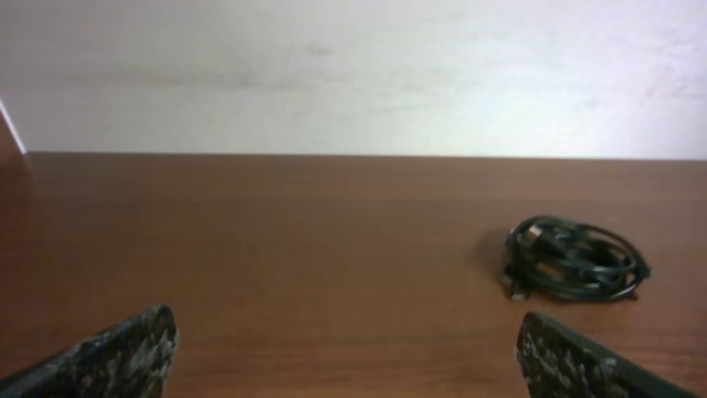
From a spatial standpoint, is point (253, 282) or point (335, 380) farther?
point (253, 282)

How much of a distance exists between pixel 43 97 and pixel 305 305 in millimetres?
585

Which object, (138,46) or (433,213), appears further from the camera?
(138,46)

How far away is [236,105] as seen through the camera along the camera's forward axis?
23.09 inches

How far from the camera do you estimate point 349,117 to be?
59.9 cm

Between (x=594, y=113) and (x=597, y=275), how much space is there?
394 millimetres

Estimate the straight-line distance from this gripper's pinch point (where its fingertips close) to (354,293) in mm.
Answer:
255

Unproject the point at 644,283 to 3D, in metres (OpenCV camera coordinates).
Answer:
(0.295, 0.086, 0.362)

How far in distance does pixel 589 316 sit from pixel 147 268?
0.432m

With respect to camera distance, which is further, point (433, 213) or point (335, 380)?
point (433, 213)

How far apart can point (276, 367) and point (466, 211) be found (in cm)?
31.0

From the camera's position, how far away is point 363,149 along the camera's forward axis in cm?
62.7

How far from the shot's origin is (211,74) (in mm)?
562

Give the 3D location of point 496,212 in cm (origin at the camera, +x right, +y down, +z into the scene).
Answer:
(18.7, 1.7, 47.4)

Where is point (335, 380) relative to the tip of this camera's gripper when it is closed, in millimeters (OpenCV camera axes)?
(-14, 101, 171)

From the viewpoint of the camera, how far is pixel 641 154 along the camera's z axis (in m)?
0.636

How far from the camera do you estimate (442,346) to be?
0.964 feet

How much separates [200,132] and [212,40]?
152 mm

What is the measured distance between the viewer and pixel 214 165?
0.582 m

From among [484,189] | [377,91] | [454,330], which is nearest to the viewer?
[454,330]

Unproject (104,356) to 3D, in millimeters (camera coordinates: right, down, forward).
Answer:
(-47, 29, 67)

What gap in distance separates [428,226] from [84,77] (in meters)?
0.578

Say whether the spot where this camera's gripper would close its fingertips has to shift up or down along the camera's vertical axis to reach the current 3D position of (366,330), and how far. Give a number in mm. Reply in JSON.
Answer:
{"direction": "down", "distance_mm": 78}

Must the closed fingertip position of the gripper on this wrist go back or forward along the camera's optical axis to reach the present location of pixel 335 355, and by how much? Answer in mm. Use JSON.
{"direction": "forward", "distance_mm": 191}

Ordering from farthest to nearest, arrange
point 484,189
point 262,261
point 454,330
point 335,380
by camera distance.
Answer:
point 484,189
point 262,261
point 454,330
point 335,380

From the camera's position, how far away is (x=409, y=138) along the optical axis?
0.618 m

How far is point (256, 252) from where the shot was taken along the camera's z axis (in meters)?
0.394
